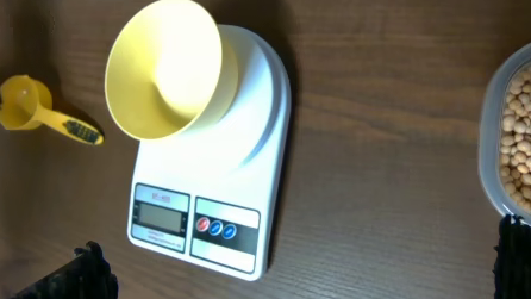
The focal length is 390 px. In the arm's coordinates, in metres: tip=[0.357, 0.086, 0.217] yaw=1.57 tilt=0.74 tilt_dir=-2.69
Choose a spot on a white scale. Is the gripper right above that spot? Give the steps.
White scale: pixel (206, 172)
Spot straight below the gripper: (400, 237)
Offset right in the picture ≈ -0.162 m
Offset up in the picture ≈ 0.054 m
Picture right, in the arm's axes = (cos(yaw), sin(yaw)) = (cos(1.57), sin(1.57)) = (0.001, 1.000)
Picture up, in the arm's axes = (-sin(yaw), cos(yaw)) = (-1.000, 0.001)
Move = offset right * picture right + offset up * picture up = -0.162 * (0.001, 1.000) + 0.054 * (-1.000, 0.001) = (-0.054, -0.162) m
Goal = tip + move = (0.357, 0.086) + (-0.054, -0.162) = (0.303, -0.076) m
Distance to move = sqrt((-0.054)^2 + (-0.162)^2) = 0.171 m
Lined up (within 0.02 m)? 0.171 >= 0.02, so no
